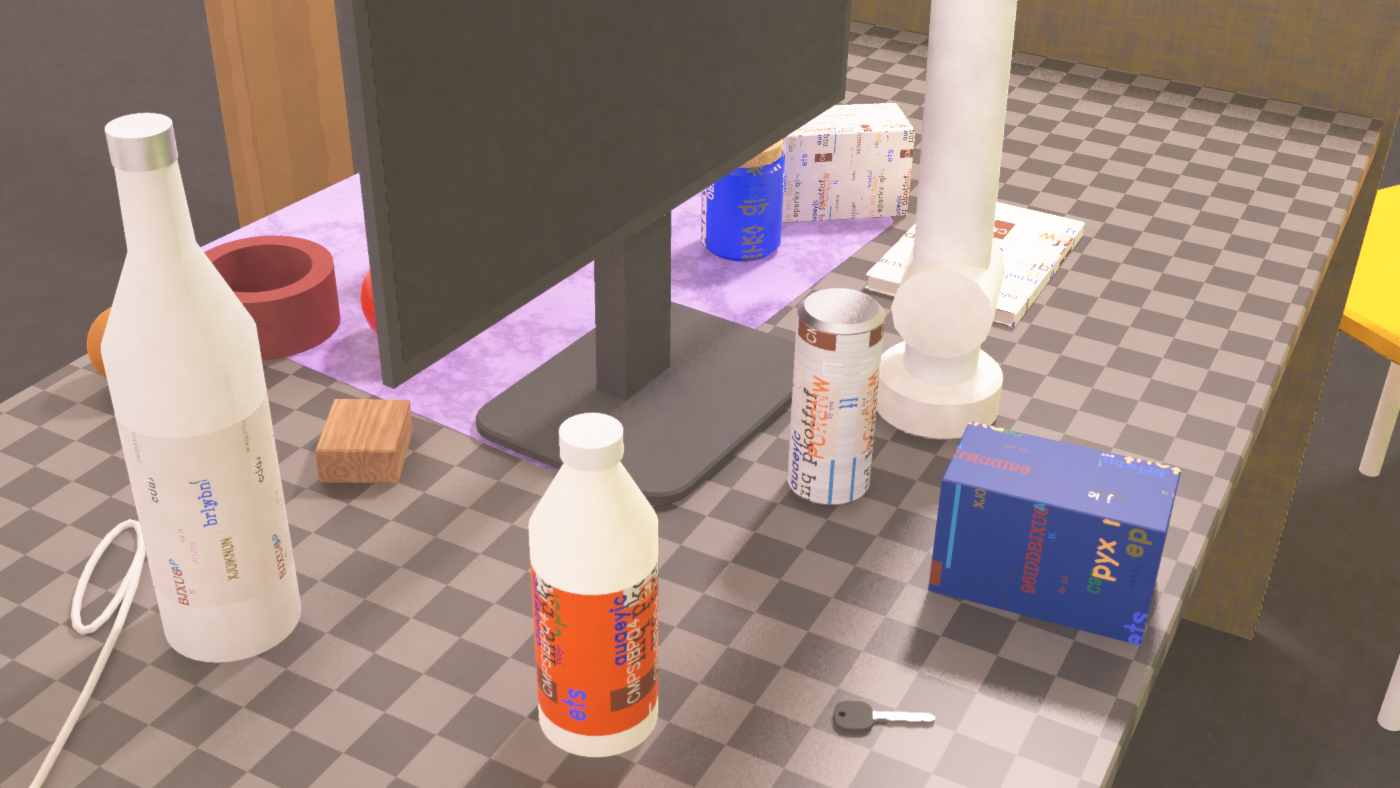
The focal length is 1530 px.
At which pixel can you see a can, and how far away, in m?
(834,395), 0.926 m

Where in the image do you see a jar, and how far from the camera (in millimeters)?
(745, 209), 1225 millimeters

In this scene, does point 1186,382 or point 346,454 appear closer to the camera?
point 346,454

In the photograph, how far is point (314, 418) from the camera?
1052mm

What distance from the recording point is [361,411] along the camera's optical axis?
3.323ft

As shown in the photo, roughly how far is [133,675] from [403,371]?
0.224m

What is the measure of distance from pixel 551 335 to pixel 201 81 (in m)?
2.586

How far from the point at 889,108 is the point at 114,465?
70.4 cm

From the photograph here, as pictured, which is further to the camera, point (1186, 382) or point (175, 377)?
point (1186, 382)

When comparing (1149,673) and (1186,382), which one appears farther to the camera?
(1186,382)

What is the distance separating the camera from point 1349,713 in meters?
1.803

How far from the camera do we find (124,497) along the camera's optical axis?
0.972 metres

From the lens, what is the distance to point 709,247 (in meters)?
1.258

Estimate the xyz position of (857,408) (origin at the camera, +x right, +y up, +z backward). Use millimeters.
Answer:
(96, -9, -934)

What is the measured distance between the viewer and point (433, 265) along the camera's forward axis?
0.816 meters

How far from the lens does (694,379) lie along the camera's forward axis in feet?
3.551

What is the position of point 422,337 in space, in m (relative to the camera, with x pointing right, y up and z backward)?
(-0.150, 0.031, -0.827)

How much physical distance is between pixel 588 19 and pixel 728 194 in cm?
36.8

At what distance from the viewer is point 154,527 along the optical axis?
31.58 inches
